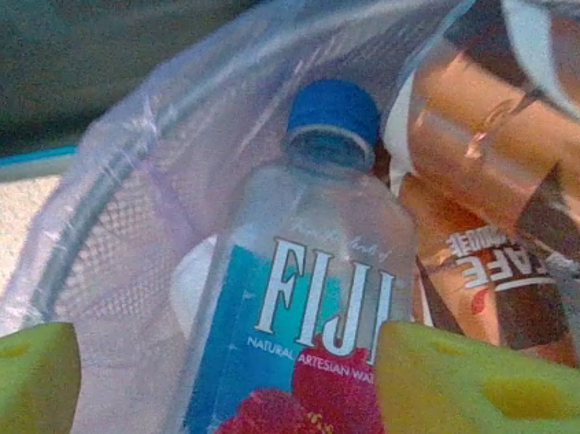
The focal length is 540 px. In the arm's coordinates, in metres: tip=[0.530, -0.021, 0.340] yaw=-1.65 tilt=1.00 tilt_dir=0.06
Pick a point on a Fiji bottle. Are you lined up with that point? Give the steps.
Fiji bottle: at (320, 311)
Spot straight below the gripper: (260, 376)
Gap right in the picture ≈ 0.015 m
Gap up in the picture ≈ 0.015 m
Picture right, in the arm's axes = (cos(yaw), sin(yaw)) = (cos(-1.65), sin(-1.65)) = (-0.079, -0.997)
Picture up, in the arm's axes = (-sin(yaw), cos(yaw)) = (0.997, -0.079)
Move = gap right × picture right + gap up × picture up = 0.015 × (-0.079, -0.997) + 0.015 × (0.997, -0.079) = (0.014, -0.016) m
New position = tip + move = (0.530, -0.021) + (0.014, -0.016) = (0.544, -0.037) m
Distance to move = √(0.014² + (-0.016)²) = 0.021 m
Lined up (within 0.02 m)? 0.021 ≥ 0.02, so no
